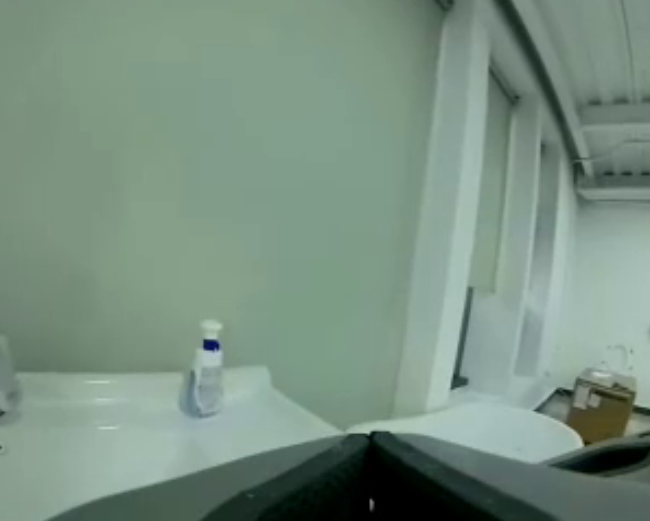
Looking through the camera, pixel 432,377 is about 1.18 metres away.
From where the picture was taken, pixel 613,427 is about 1.63 metres away.
The distance of pixel 613,427 from pixel 456,217 is about 2.05 metres.
The estimated depth of pixel 235,163 from the camera is 0.78 metres.
By my estimate, pixel 412,149 is 1.24 metres from the camera.
The camera sees pixel 110,90 at a depth of 0.58 metres.
